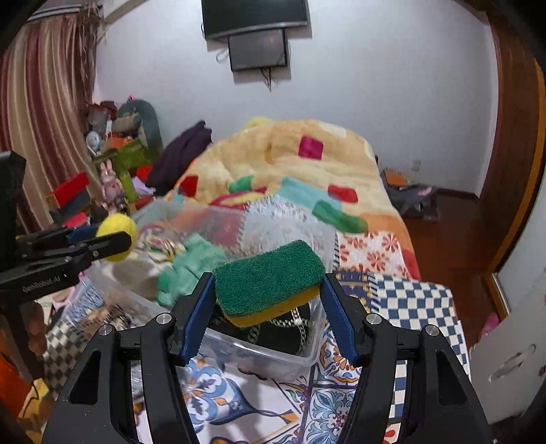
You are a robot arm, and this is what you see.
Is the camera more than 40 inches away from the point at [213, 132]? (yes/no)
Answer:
Yes
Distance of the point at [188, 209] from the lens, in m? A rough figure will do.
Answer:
~0.29 metres
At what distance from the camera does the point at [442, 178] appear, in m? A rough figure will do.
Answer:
~1.37 metres
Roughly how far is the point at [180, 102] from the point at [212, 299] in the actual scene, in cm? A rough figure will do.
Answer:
~182 centimetres
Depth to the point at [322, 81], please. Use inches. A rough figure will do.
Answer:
~46 inches
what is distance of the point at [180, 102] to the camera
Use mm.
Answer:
~1417 millimetres
